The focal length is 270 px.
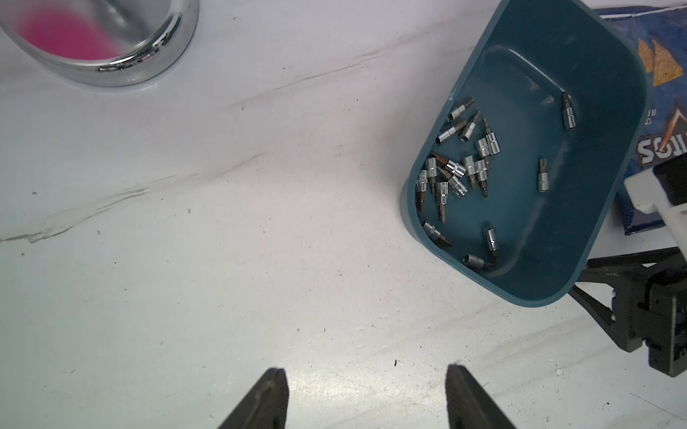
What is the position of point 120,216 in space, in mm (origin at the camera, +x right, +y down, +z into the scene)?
(-188, 2, 238)

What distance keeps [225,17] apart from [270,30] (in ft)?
0.132

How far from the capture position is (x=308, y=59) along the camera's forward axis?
26.4cm

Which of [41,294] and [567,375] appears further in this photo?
[567,375]

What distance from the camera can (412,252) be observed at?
26.8cm

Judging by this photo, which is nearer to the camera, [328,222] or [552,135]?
[328,222]

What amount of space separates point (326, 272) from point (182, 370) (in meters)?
0.146

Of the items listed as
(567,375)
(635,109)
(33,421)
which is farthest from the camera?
(567,375)

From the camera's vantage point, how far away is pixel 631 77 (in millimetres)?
244

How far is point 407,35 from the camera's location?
27.7 centimetres

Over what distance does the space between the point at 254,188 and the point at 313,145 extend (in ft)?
0.218

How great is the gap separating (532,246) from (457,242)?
0.075m

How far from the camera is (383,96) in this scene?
0.890ft

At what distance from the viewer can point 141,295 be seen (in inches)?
9.31

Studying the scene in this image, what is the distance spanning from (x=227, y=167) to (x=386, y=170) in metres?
0.148

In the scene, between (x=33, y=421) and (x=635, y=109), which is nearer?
(x=33, y=421)

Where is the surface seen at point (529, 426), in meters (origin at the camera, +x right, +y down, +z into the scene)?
(0.198, 0.211, 0.274)

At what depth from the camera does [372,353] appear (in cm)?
25.8

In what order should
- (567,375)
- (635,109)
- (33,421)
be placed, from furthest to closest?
(567,375), (635,109), (33,421)

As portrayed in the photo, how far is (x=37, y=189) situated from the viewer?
0.231 metres

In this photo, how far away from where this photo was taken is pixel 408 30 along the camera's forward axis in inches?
10.92

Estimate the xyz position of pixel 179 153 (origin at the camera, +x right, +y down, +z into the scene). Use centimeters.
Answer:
(-14.3, -4.9, 24.6)

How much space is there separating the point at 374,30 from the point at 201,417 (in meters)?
0.371
